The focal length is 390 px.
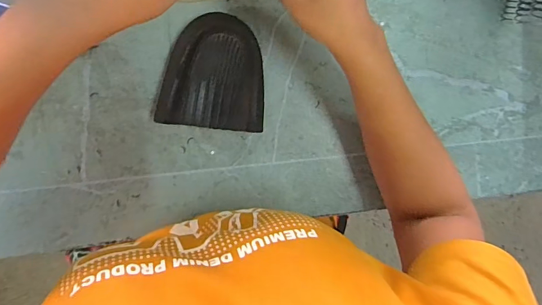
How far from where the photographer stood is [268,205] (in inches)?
16.30

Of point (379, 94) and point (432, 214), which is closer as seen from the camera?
point (379, 94)

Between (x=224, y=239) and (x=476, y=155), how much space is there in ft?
1.01

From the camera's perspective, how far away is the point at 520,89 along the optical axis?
42.4 centimetres

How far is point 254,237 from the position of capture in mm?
281

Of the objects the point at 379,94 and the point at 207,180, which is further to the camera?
the point at 207,180

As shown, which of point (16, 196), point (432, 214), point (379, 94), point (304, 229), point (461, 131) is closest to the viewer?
point (304, 229)

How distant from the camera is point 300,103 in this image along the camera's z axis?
0.40 metres

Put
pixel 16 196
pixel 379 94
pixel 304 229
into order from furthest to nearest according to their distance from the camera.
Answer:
pixel 16 196 > pixel 379 94 > pixel 304 229

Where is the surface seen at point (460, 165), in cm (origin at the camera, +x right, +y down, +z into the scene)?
(21.3, 1.5, 43.6)

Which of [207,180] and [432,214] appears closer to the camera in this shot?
[432,214]

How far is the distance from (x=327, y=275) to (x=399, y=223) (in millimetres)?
161

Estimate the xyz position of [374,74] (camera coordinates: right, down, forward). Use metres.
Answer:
(0.082, -0.062, 0.306)

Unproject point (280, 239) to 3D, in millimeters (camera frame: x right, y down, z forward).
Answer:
(7, 61, 277)

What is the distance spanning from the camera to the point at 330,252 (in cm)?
27.2

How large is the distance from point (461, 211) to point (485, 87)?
0.16 m

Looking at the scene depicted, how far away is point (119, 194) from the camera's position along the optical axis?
396 mm

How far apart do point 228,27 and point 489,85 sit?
0.29m

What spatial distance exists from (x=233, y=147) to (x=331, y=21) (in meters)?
0.17

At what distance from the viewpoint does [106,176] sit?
0.39m

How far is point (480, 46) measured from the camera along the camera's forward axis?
0.41m

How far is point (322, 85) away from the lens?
1.308 ft

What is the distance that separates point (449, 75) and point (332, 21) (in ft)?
0.65
